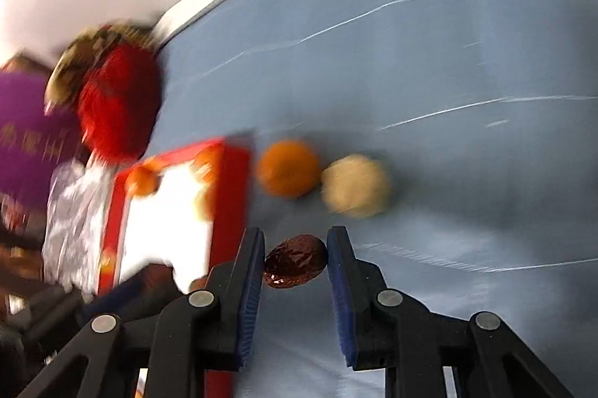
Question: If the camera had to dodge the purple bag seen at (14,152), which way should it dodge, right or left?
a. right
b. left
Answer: a

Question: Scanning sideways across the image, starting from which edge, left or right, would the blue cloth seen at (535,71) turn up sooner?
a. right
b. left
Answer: a

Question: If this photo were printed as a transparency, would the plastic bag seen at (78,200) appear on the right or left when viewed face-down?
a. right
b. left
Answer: a

